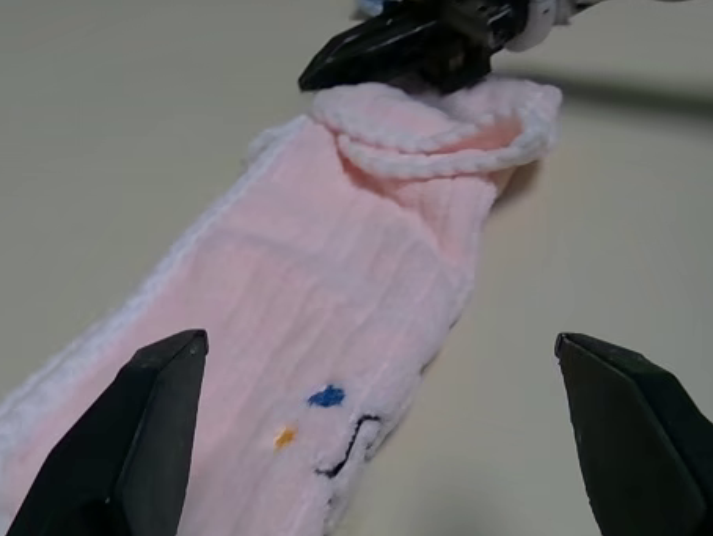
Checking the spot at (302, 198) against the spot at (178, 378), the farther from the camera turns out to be the spot at (302, 198).
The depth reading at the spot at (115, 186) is 0.321 meters.
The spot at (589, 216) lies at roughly 0.295 meters from the camera.
